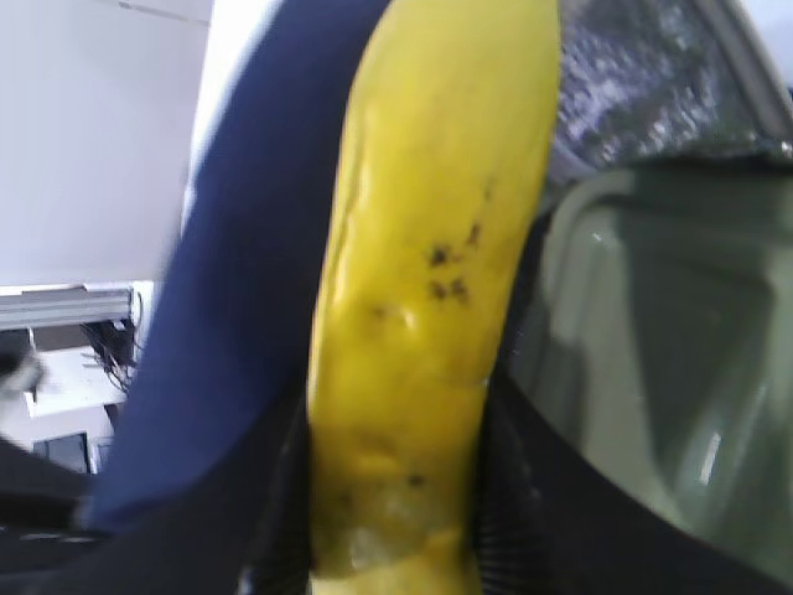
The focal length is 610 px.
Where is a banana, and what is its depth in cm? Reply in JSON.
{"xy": [452, 105], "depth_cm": 8.3}
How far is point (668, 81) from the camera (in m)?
0.258
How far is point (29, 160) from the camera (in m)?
0.822
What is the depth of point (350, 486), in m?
0.092
